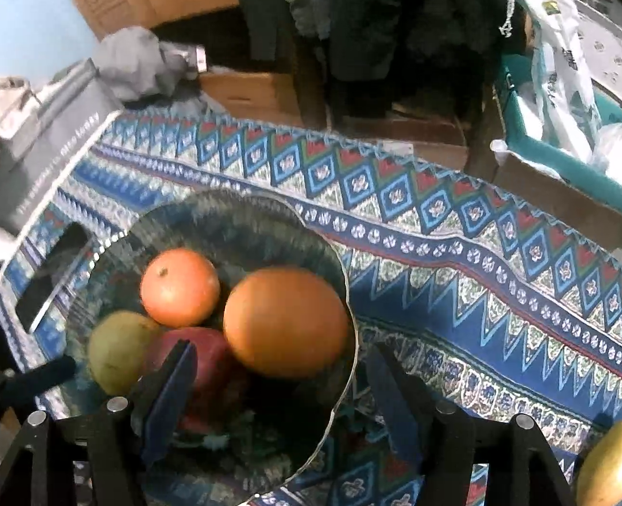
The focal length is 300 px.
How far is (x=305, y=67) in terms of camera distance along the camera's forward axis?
2.084 feet

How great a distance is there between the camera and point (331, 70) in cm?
42.4

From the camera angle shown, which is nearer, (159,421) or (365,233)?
(159,421)

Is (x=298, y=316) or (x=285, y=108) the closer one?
(x=298, y=316)

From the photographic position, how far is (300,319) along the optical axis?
0.476ft

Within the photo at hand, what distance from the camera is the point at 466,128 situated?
0.55 meters

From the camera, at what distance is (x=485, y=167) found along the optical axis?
427 mm

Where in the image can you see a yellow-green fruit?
[611, 466]

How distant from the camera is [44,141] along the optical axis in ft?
1.07

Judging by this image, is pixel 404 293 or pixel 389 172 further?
pixel 389 172

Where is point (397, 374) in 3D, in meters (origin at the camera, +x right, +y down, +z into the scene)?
(0.028, 0.038, 0.088)

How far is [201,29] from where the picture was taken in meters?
0.67

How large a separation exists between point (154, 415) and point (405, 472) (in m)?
0.15

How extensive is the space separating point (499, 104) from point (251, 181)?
0.41 metres

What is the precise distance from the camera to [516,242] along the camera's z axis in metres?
0.20

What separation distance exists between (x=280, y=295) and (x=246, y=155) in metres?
0.20

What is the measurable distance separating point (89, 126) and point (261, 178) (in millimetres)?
397

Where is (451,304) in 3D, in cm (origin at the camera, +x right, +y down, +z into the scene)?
(9.1, 3.2, 17.4)
